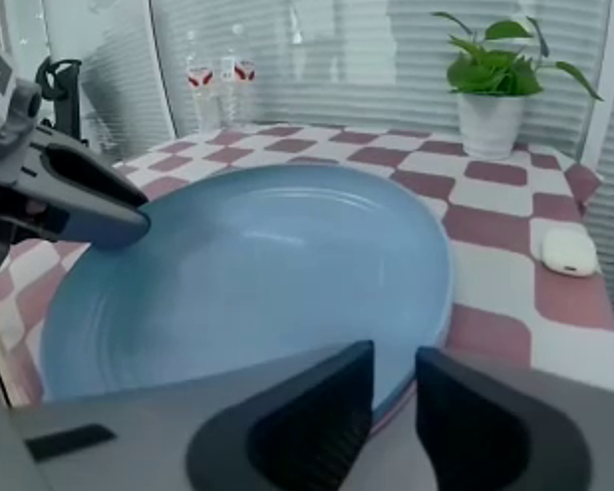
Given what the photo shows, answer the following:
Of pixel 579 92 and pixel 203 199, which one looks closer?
pixel 203 199

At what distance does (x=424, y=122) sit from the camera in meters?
0.512

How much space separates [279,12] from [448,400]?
2.351ft

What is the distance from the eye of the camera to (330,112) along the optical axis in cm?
61.8

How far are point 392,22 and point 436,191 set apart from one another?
0.359 meters

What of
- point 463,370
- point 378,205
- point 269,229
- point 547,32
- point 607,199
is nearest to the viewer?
point 463,370

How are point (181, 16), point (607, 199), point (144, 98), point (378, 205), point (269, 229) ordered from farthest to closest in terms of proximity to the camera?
point (144, 98) → point (181, 16) → point (607, 199) → point (269, 229) → point (378, 205)

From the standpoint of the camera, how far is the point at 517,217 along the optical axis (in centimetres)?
24.6

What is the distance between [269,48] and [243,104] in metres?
0.141

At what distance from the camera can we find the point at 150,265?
0.242 metres

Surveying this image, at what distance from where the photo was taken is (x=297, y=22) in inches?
21.08

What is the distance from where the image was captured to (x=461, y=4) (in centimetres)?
34.9

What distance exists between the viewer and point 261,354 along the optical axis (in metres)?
0.182

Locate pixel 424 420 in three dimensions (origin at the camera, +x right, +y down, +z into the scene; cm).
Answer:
(3.8, 6.4, 9.6)

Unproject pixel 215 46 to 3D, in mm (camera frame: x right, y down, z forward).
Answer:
(-224, -417, 587)

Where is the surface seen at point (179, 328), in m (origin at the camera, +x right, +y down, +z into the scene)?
(-0.086, 0.056, 0.206)

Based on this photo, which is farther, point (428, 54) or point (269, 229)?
point (428, 54)

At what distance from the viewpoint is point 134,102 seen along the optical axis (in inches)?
39.93

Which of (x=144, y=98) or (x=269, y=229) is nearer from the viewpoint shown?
(x=269, y=229)

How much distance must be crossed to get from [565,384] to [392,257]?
0.130 metres

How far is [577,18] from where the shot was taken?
251 mm

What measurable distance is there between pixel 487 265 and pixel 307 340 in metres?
0.149

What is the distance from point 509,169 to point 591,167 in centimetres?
20.6
